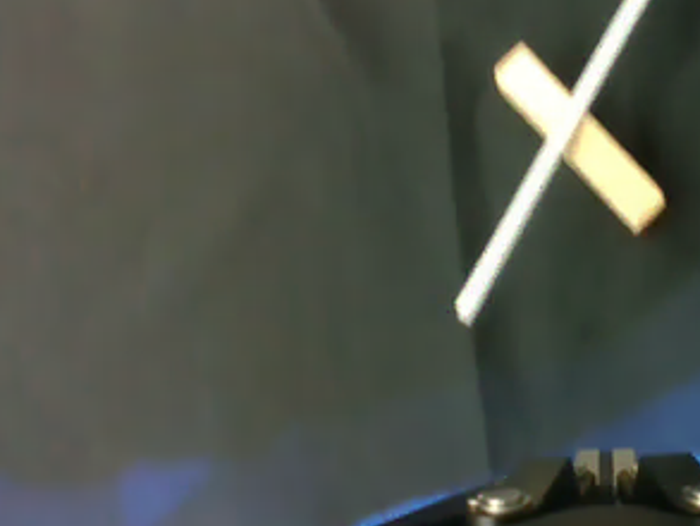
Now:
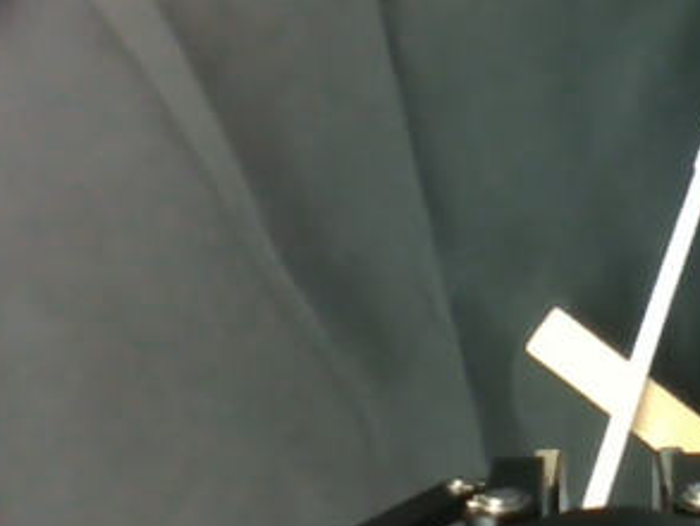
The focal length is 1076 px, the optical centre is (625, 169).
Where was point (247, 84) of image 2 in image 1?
out of view
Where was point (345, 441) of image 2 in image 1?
[340, 128]
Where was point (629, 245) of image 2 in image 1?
[589, 15]
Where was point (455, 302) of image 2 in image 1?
[443, 36]
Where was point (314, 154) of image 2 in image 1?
out of view
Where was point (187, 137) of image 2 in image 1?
out of view
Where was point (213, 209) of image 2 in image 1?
out of view
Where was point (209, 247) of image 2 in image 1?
out of view
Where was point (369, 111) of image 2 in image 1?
out of view
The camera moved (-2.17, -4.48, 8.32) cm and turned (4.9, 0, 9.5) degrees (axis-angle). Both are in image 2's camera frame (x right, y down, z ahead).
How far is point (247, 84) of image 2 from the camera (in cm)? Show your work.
In image 1: out of view, so can't triangulate
Depth by eye ≈ 34.8 cm
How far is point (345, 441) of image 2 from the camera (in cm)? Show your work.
In image 1: (340, 128)
Lens distortion: small
Without the rotation = (340, 128) rotated by (-4.9, 0, -9.5) degrees = (344, 267)
Shift in y = 267 - 441 = -174 px
Pixels from centre = 267 - 169 = 98 px
Depth = (focal length * move down - pixels from centre * move ahead) / shift = (1076 * (-4.48) - 98 * 8.32) / (-174) = (-4820.48 - 815.36) / (-174) = -5635.84 / (-174) = 32.4 cm
